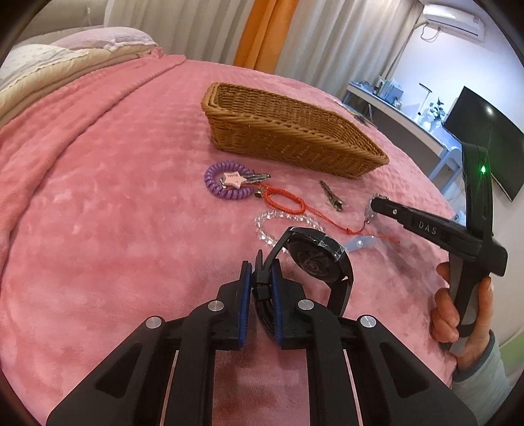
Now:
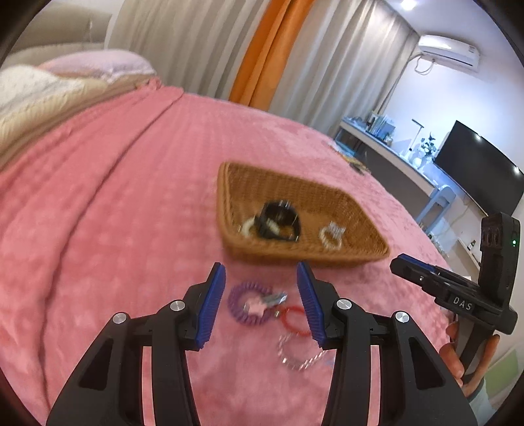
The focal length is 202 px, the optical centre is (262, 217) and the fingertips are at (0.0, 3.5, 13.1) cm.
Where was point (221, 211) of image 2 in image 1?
[206, 101]
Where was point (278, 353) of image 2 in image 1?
[257, 228]
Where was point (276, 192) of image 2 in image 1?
[269, 109]
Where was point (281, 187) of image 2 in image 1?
[274, 105]
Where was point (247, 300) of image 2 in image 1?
[223, 174]
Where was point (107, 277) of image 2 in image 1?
[95, 163]
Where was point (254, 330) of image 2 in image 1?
[231, 203]
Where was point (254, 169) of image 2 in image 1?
[245, 88]
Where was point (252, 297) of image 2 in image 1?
[230, 171]
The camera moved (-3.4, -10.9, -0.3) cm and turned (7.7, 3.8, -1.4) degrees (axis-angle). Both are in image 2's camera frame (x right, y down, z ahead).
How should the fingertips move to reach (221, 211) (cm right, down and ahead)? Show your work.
Same point in image 1: (206, 101)
Lens distortion: too large to triangulate
Depth by eye ≈ 22.6 cm
Right of the camera = (x - centre x) · depth / focal length = (221 - 262) · 22.6 / 202 = -4.6 cm
Down from the camera = (y - centre y) · depth / focal length = (211 - 217) · 22.6 / 202 = -0.7 cm
From the fingertips = (right, down, depth) - fingertips = (-4.6, -0.7, 22.6) - (0.0, 3.5, 13.1) = (-4.6, -4.2, 9.5) cm
Between the fingers? no
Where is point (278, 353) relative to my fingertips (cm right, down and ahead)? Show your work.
Same point in image 1: (257, 228)
Lens distortion: too large to triangulate
Depth by eye ≈ 17.6 cm
Right of the camera ≈ 1.7 cm
Down from the camera ≈ 14.2 cm
From the fingertips = (right, down, depth) - fingertips = (1.7, 14.2, 17.6) - (0.0, 3.5, 13.1) = (1.7, 10.7, 4.5) cm
Between the fingers? no
